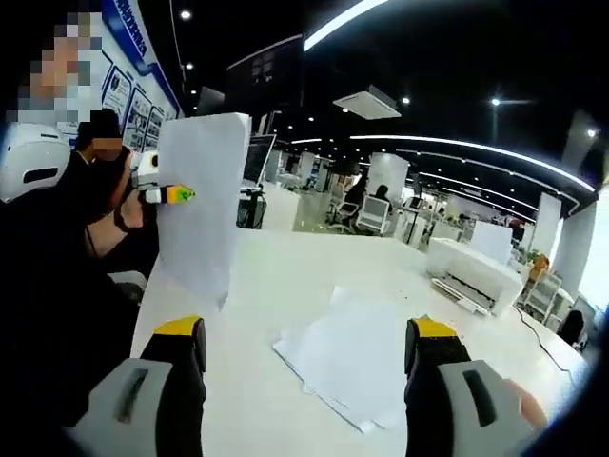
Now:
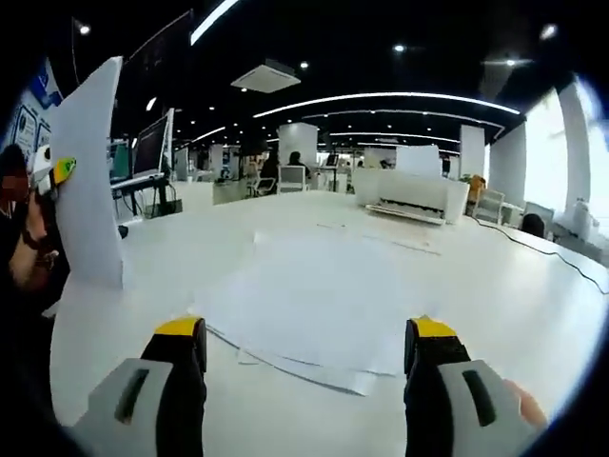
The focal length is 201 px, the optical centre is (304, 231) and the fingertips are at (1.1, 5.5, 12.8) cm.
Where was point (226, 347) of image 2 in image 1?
[297, 380]
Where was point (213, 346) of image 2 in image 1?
[288, 376]
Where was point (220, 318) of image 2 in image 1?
[297, 357]
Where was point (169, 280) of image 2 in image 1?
[262, 311]
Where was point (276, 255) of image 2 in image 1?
[349, 314]
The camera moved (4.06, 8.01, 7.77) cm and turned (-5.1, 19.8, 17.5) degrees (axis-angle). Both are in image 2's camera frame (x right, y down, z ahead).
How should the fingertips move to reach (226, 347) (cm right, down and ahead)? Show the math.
Match in image 1: (297, 380)
Lens distortion: too large to triangulate
Depth by eye ≈ 13.7 cm
Right of the camera ≈ -6.5 cm
Down from the camera ≈ 9.7 cm
Offset = (right, down, depth) - fingertips = (-6.5, 9.7, 13.7) - (1.1, 5.5, 12.8) = (-7.6, 4.2, 0.9) cm
Is that point where the fingertips would close? no
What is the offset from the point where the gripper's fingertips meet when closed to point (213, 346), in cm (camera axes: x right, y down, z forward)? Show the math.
Match in image 1: (288, 376)
Lens distortion: too large to triangulate
Depth by eye ≈ 13.7 cm
Right of the camera ≈ -7.7 cm
Down from the camera ≈ 9.7 cm
Offset = (right, down, depth) - fingertips = (-7.7, 9.7, 13.7) - (1.1, 5.5, 12.8) = (-8.8, 4.2, 0.9) cm
Is that point where the fingertips would close? no
